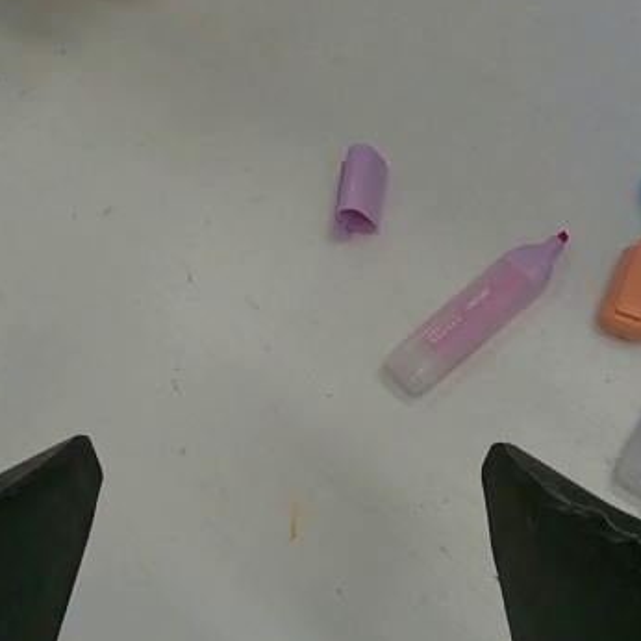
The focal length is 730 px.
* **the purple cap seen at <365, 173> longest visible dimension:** 4.2 cm
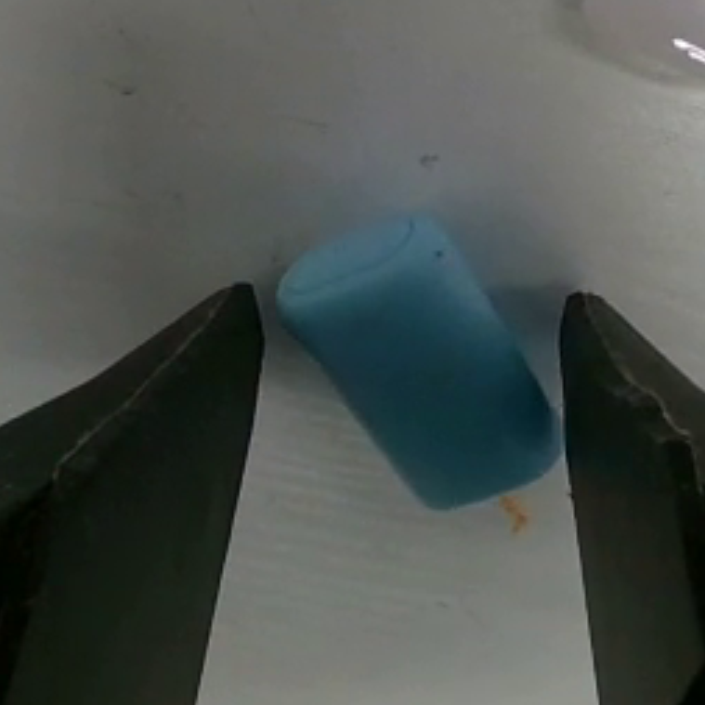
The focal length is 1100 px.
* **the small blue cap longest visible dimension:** 4.2 cm
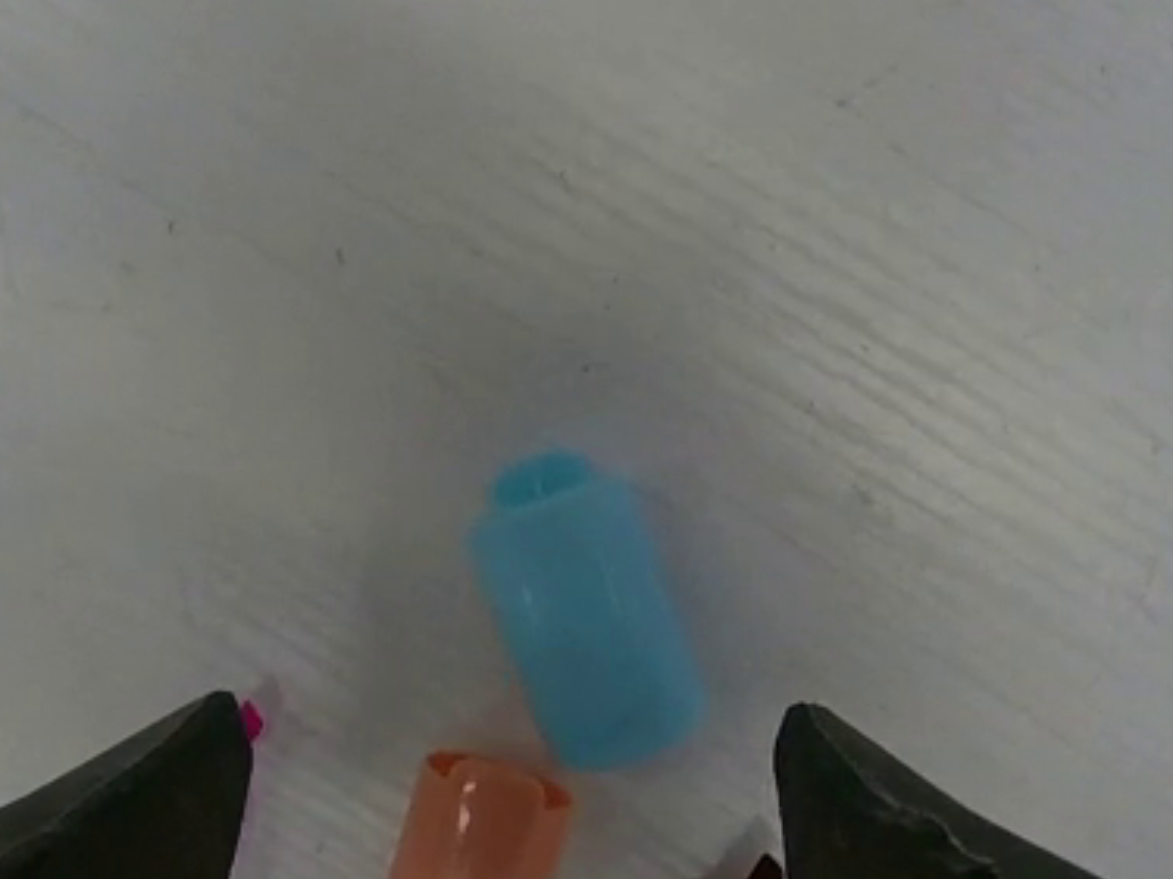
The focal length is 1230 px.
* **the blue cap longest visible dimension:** 4.6 cm
